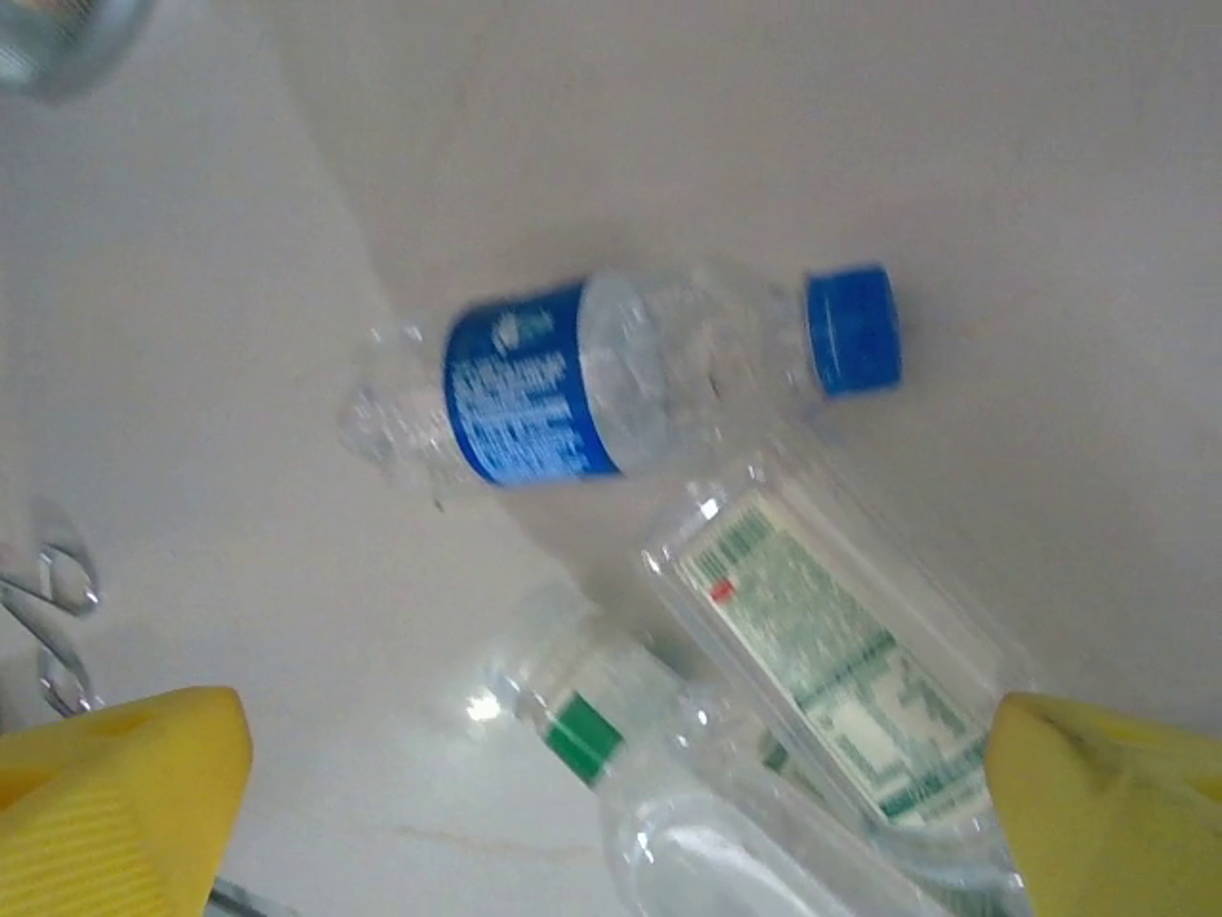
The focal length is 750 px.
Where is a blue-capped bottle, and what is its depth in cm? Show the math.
Location: (608, 373)
Edge pixels: (608, 273), (629, 474)
Span in pixels = sqrt((629 - 608)**2 + (474 - 273)**2) = 202 px
Actual span ~ 5.2 cm
Depth = focal length * actual span / span in pixels = 750 * 5.2 / 202 = 19.3 cm
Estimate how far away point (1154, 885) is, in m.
0.067
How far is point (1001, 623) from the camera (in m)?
0.194
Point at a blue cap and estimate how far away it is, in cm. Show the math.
Location: (850, 304)
Edge pixels: (845, 271), (863, 390)
Span in pixels = sqrt((863 - 845)**2 + (390 - 271)**2) = 120 px
Actual span ~ 2.8 cm
Depth = focal length * actual span / span in pixels = 750 * 2.8 / 120 = 17.5 cm
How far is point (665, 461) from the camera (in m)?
0.187
